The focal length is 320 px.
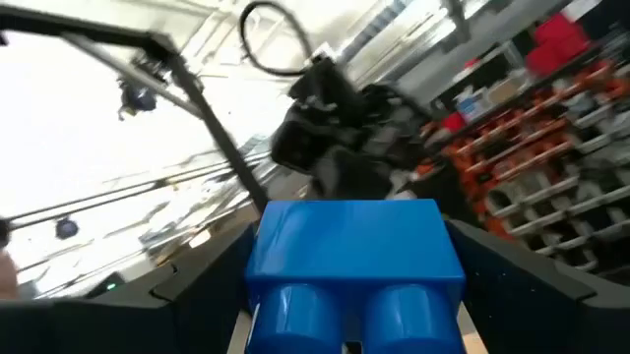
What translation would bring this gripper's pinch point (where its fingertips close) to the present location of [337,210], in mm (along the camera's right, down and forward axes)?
(-3, -7, 0)

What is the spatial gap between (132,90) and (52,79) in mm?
488

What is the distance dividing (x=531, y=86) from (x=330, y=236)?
217.7 cm

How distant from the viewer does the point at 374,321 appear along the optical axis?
0.277 ft

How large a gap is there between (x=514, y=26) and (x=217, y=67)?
3887mm

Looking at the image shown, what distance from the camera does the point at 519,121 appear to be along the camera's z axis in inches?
73.47

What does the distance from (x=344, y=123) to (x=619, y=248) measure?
7.309 ft

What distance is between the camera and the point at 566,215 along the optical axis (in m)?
1.822

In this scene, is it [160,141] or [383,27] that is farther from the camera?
[383,27]

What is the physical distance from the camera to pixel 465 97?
2.045m

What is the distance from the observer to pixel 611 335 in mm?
51

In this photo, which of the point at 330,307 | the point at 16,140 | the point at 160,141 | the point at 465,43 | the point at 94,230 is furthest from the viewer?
the point at 465,43

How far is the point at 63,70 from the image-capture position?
86.60 inches

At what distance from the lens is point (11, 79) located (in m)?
2.014

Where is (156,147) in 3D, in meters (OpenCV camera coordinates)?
(-1.763, -0.338, 3.459)

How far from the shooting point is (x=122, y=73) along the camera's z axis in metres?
0.683

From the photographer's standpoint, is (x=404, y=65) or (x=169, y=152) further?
(x=404, y=65)

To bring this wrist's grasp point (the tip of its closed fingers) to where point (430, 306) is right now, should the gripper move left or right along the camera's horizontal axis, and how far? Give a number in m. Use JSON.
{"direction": "right", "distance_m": 0.019}

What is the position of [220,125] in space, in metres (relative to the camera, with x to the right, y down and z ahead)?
(-0.233, -0.130, 0.770)

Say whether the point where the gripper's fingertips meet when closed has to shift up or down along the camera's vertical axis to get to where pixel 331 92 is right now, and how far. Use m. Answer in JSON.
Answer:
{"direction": "up", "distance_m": 0.102}

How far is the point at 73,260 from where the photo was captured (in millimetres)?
3820

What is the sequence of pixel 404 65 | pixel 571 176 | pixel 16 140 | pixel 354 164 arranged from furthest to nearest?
1. pixel 404 65
2. pixel 16 140
3. pixel 571 176
4. pixel 354 164

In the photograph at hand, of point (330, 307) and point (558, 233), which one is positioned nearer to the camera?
point (330, 307)

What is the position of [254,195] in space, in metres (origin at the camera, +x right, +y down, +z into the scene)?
(-0.146, 0.039, 0.745)

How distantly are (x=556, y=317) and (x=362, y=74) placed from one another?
5158 millimetres

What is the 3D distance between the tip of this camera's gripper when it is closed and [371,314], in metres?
0.030

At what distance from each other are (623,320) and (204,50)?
3.282 meters
